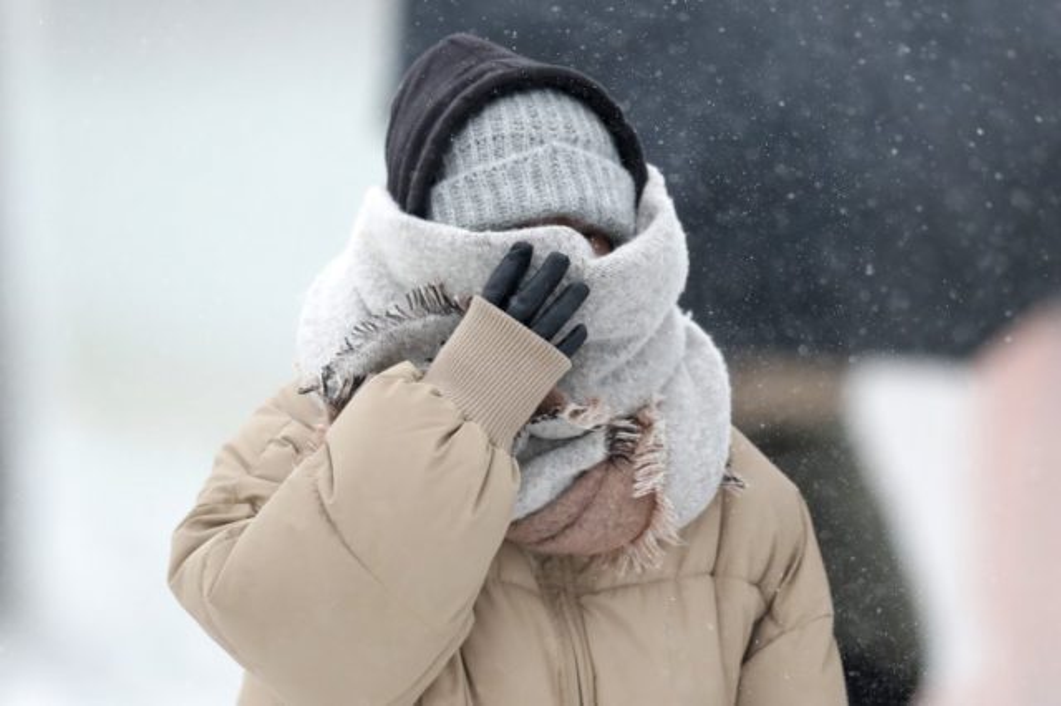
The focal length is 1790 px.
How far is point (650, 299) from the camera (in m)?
1.751
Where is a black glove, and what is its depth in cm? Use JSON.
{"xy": [537, 295], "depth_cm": 164.3}
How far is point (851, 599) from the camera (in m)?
2.349
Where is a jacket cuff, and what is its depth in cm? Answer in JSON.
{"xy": [496, 370], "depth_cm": 162.3}
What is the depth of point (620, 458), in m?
1.757
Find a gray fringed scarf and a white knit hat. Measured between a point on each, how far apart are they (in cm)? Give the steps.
Gray fringed scarf: at (602, 378), depth ≈ 177.5 cm
White knit hat: at (534, 168), depth ≈ 172.3 cm
Gap across the image ≈ 21.4 cm
Depth gap = 177.5 - 172.3 = 5.2 cm
Total distance = √(gap across the image² + depth gap²) = √(21.4² + 5.2²) = 22.0 cm
